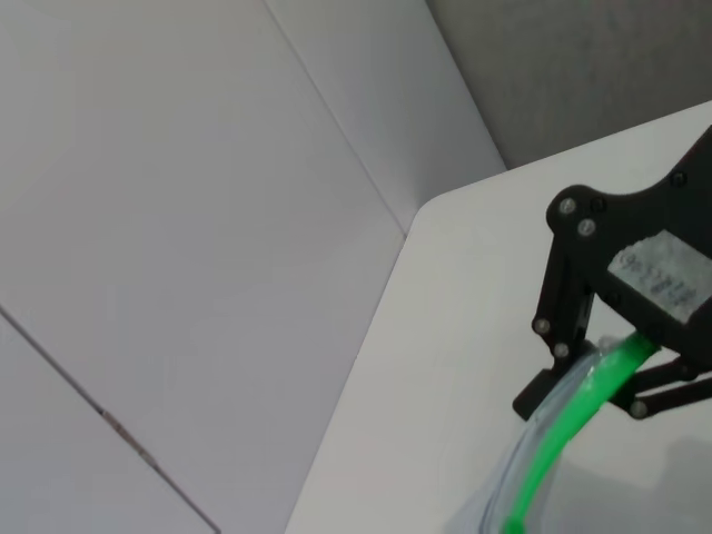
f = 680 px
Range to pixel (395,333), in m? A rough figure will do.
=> Maybe 0.58 metres.
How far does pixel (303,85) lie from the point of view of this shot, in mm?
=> Maybe 600 millimetres.
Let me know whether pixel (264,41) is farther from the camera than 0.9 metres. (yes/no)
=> no
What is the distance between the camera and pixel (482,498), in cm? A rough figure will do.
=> I'd estimate 39 centimetres.
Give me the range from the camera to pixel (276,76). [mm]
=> It's about 570 millimetres away.
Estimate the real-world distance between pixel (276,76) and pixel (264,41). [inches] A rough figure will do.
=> Just about 1 inch.
